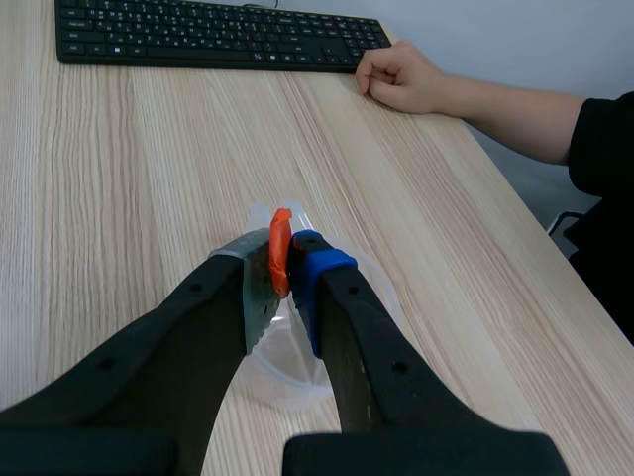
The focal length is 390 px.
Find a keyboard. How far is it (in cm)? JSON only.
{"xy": [100, 32], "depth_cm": 40.6}
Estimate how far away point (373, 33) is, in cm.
55.5
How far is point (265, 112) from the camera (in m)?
0.422
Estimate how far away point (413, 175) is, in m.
0.427
